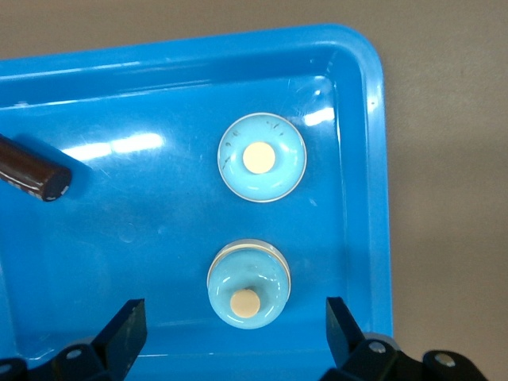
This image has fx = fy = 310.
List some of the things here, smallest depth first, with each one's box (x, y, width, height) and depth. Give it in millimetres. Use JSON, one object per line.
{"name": "dark brown bottle", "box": [0, 135, 71, 67], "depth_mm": 217}
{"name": "blue plastic tray", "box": [0, 25, 392, 356], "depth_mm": 242}

